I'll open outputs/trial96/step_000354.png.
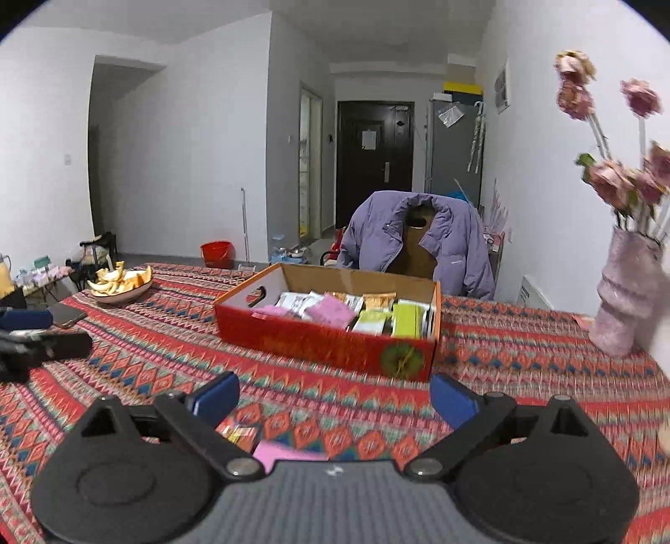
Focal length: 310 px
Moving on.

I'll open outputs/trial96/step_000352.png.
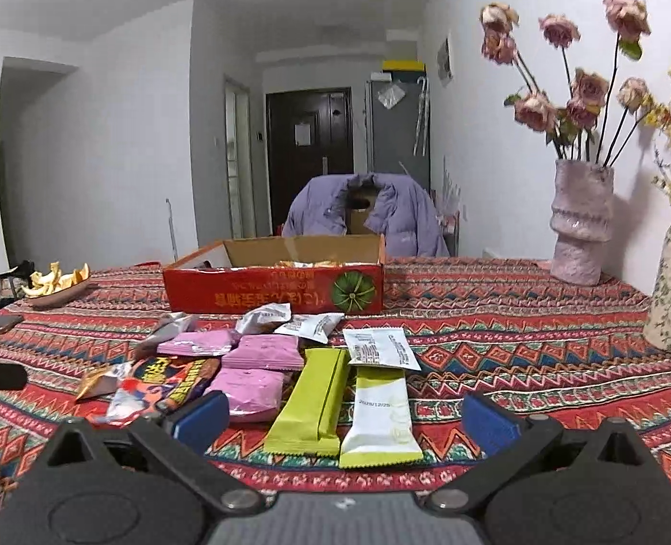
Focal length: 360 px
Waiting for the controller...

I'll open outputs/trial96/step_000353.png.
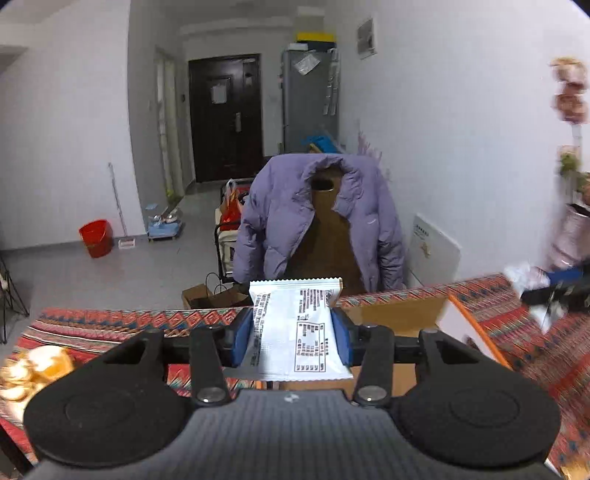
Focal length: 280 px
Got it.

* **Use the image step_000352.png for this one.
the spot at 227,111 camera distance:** 3.52 m
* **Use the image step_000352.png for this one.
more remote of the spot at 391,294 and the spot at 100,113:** the spot at 100,113
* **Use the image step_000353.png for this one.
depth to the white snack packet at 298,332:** 0.13 m
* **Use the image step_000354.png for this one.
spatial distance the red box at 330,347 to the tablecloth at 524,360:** 0.31 m
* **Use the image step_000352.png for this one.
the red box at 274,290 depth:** 0.47 m
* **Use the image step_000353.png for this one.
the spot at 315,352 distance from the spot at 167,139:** 3.80 m
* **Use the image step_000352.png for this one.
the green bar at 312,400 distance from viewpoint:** 0.26 m
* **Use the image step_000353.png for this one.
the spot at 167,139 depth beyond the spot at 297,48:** 1.00 m
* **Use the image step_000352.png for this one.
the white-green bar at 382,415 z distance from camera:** 0.24 m
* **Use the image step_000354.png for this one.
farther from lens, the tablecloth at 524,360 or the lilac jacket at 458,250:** the lilac jacket
